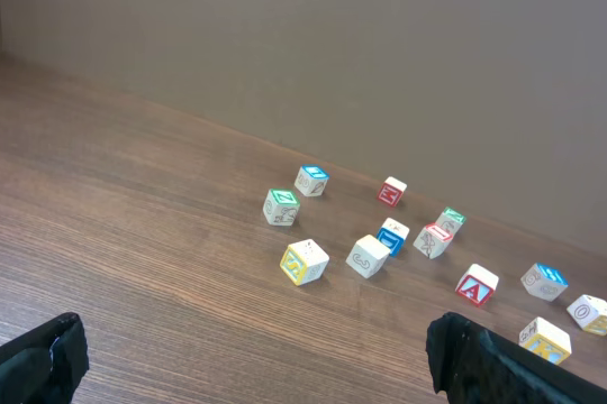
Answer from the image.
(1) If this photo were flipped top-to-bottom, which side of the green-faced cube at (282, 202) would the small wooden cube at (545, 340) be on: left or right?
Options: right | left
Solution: right
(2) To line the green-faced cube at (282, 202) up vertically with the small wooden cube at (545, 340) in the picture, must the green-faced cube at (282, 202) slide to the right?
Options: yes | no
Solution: yes
